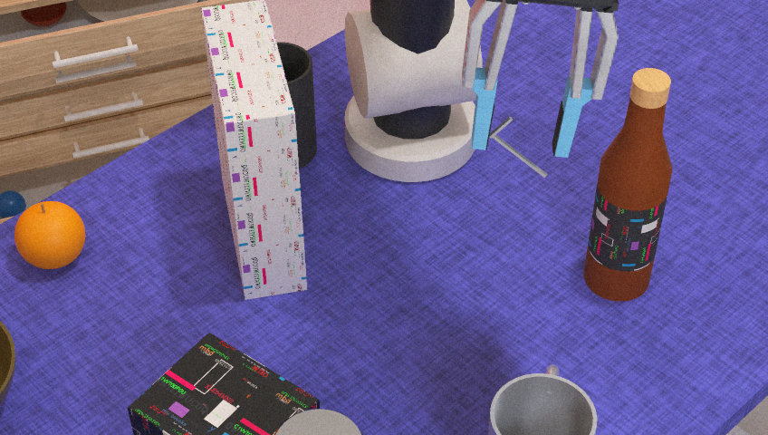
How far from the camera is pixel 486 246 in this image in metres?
1.232

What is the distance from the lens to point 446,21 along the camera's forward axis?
1.209 meters

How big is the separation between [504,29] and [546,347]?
36.5 cm

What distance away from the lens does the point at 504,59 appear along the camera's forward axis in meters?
1.430

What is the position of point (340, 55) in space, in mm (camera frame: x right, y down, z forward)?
(-47, -176, 1436)

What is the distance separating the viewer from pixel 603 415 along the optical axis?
109.5cm

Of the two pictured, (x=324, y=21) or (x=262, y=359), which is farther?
(x=324, y=21)

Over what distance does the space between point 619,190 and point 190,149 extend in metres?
0.460

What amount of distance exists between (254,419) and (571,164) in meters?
0.477

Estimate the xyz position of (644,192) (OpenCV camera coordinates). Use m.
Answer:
(0.215, -0.021, 1.087)

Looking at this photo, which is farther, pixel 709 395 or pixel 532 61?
pixel 532 61

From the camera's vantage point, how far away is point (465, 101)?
127.0cm

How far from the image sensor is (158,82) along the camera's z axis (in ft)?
7.905

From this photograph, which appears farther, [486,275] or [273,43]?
[486,275]

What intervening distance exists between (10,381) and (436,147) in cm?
45.8

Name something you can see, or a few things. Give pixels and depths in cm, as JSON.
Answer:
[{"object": "box", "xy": [256, 147], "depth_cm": 106.2}, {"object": "mug", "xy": [542, 407], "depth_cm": 101.2}]

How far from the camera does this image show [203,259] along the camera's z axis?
1.222 metres

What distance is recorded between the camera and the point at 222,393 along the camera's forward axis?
1.005 metres
